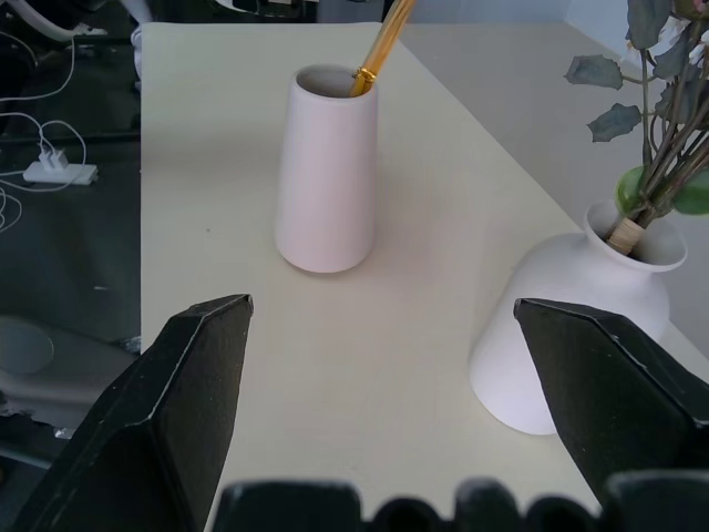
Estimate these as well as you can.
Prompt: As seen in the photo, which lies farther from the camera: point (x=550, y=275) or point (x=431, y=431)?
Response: point (x=431, y=431)

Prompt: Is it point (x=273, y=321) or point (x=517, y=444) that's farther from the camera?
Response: point (x=273, y=321)

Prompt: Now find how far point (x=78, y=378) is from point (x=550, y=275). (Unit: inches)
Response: roughly 17.1 in

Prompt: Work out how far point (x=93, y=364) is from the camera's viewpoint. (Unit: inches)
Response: roughly 17.7 in

